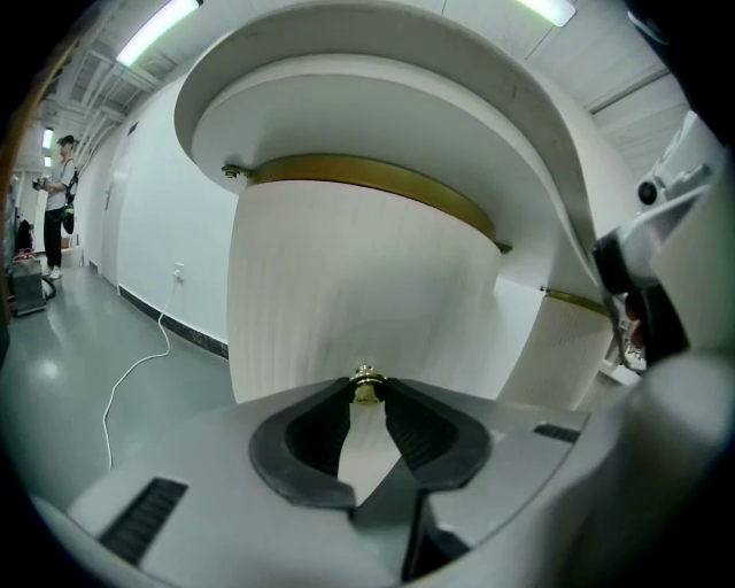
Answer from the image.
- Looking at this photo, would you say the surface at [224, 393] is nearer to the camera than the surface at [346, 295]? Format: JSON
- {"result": false}
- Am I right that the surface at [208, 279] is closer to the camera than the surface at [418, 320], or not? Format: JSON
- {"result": false}
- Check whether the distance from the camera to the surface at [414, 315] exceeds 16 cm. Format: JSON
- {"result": false}
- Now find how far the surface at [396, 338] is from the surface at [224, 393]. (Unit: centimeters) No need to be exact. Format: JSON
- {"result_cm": 104}
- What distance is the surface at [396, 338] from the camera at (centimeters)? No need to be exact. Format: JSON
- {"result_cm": 12}
